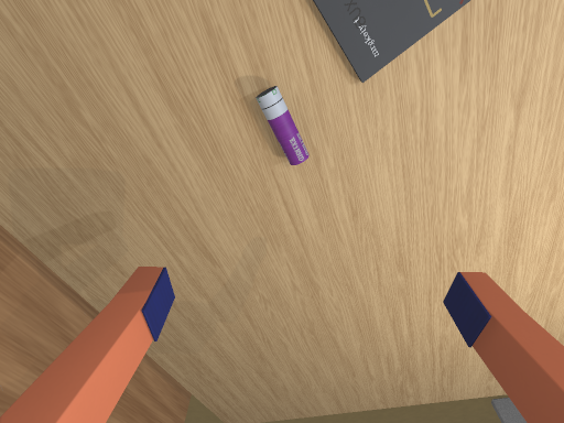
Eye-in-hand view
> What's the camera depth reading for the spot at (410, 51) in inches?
9 inches
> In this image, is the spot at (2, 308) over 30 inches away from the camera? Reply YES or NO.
NO
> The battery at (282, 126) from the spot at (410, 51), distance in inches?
5 inches
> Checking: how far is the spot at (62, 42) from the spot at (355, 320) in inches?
19 inches
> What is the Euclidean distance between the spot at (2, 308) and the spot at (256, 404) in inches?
20 inches
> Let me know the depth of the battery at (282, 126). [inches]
10 inches
